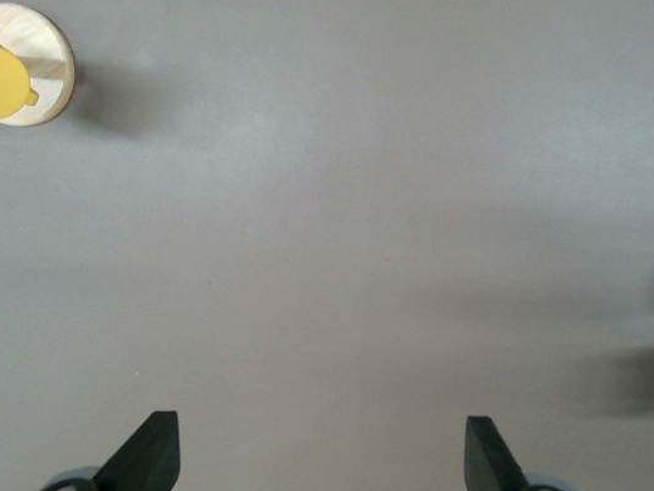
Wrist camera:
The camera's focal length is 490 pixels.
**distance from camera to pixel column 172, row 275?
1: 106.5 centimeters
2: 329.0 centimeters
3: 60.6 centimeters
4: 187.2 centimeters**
3

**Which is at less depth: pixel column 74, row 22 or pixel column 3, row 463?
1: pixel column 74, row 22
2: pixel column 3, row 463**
1

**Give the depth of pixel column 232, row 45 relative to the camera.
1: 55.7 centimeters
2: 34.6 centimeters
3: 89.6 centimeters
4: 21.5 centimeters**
1

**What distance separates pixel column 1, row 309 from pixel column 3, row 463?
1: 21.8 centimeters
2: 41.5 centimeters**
1

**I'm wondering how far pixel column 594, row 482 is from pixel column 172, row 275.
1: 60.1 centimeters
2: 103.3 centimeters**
1

